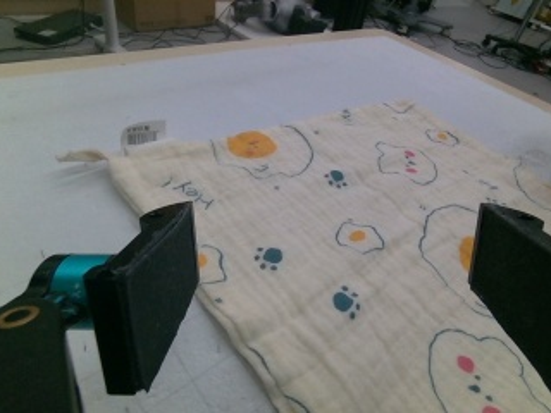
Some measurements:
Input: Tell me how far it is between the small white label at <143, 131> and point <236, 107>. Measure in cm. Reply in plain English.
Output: ~8.6 cm
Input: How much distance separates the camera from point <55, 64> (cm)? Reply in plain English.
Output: It's 32.9 cm away.
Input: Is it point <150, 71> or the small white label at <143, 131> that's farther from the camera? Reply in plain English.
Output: It's point <150, 71>.
